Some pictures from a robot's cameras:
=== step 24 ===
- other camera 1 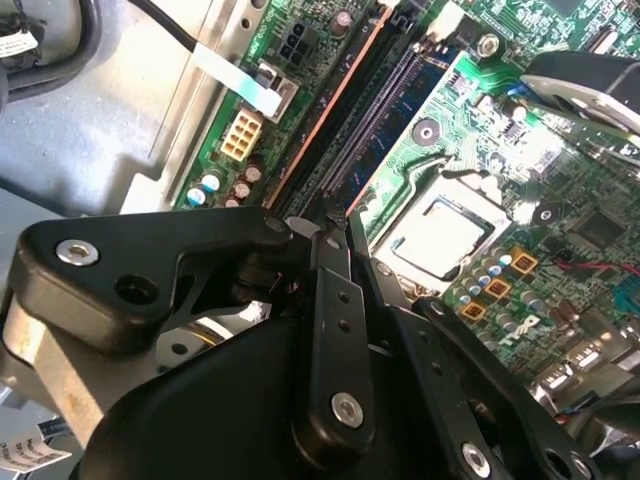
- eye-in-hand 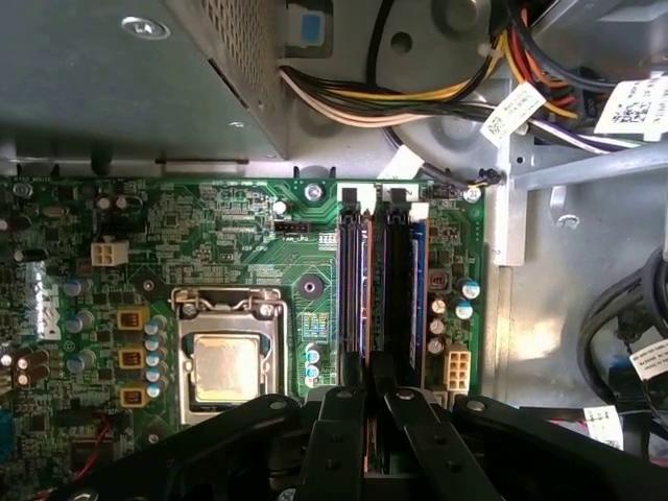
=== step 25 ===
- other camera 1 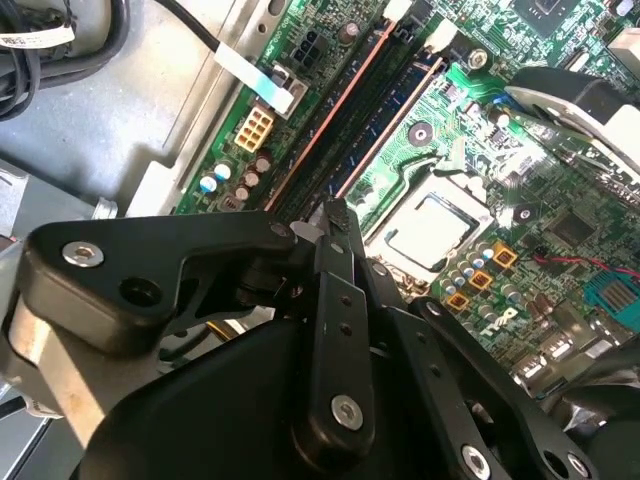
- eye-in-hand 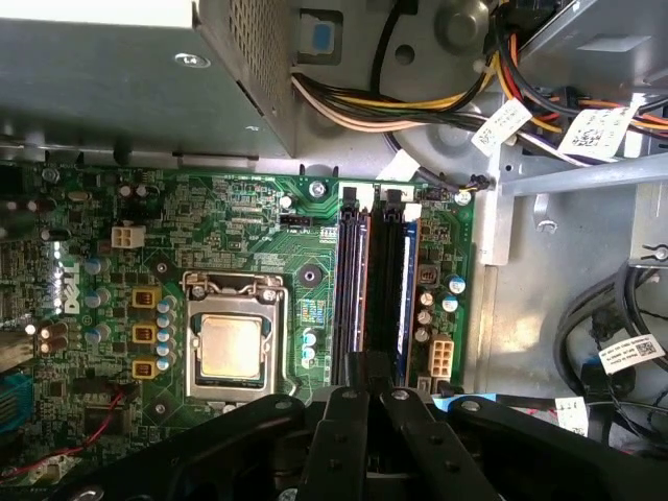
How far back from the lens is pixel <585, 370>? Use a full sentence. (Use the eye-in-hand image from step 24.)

The depth of pixel <585, 370> is 20.5 cm.

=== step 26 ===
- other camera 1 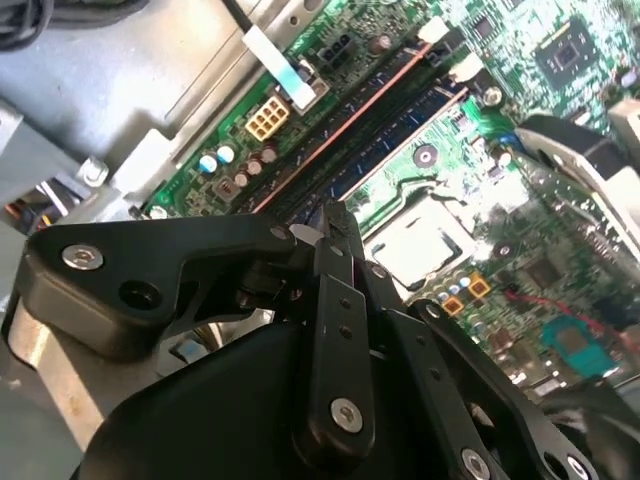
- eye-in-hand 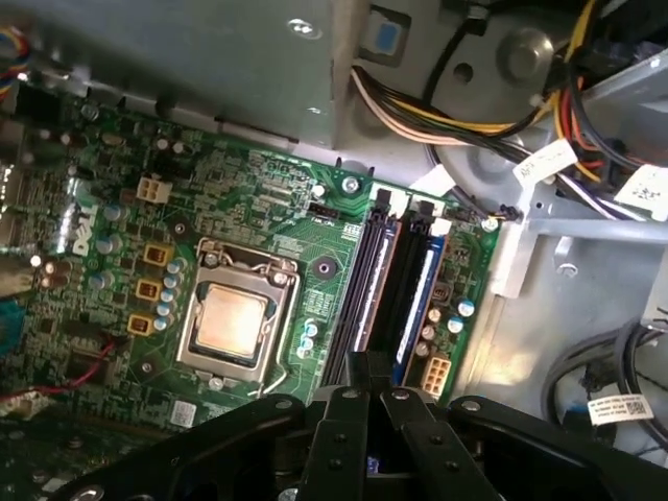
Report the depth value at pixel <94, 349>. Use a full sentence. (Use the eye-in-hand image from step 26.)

The picture puts pixel <94, 349> at a depth of 21.3 cm.

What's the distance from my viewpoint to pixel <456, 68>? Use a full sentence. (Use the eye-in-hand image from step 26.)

From where the picture was taken, pixel <456, 68> is about 20.8 cm away.

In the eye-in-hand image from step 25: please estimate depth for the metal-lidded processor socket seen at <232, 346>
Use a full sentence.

The metal-lidded processor socket seen at <232, 346> is at a depth of 20.7 cm.

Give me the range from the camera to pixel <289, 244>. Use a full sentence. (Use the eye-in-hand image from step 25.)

By my estimate, pixel <289, 244> is 20.7 cm from the camera.

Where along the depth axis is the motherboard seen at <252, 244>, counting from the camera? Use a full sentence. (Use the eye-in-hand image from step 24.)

The motherboard seen at <252, 244> appears at a camera distance of 19.0 cm.

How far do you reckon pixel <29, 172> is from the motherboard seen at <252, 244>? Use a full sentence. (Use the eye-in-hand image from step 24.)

Pixel <29, 172> and the motherboard seen at <252, 244> are 11.0 cm apart.

